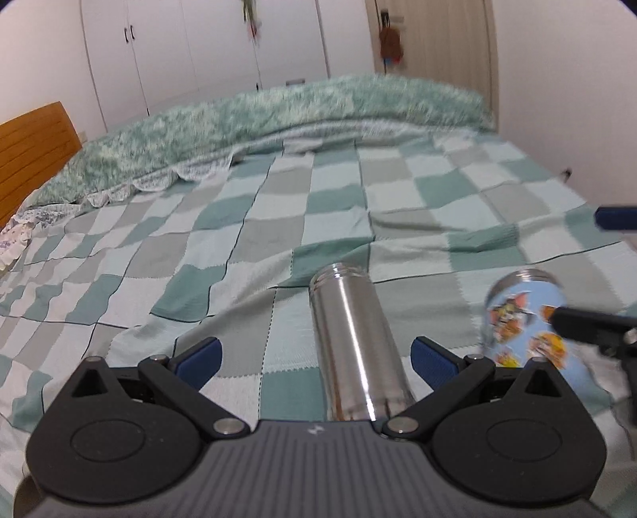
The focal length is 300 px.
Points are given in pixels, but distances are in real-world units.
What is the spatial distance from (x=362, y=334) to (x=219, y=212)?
396 millimetres

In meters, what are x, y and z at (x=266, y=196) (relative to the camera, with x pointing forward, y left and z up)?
(0.532, 0.094, 0.128)

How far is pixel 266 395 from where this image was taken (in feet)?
0.76

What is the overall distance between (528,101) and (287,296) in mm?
2063

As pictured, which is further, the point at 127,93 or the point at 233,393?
the point at 127,93

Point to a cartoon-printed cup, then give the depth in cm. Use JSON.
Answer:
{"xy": [526, 319], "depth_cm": 16.3}

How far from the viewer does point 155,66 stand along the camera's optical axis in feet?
4.89

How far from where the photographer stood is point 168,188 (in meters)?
0.69

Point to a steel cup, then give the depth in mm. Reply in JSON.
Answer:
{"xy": [354, 343], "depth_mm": 201}

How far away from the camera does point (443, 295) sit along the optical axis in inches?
11.26

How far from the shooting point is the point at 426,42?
1437mm

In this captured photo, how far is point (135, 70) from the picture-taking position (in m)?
1.48

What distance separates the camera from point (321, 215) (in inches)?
17.75

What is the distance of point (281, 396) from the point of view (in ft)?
0.75

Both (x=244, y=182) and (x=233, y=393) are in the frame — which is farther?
(x=244, y=182)

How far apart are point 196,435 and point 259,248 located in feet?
1.18

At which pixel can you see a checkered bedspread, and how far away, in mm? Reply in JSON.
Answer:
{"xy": [159, 255], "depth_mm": 438}

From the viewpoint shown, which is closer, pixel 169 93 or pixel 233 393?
pixel 233 393

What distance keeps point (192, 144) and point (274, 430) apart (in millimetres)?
904

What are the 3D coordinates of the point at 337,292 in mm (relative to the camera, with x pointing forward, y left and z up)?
(244, -16, -22)
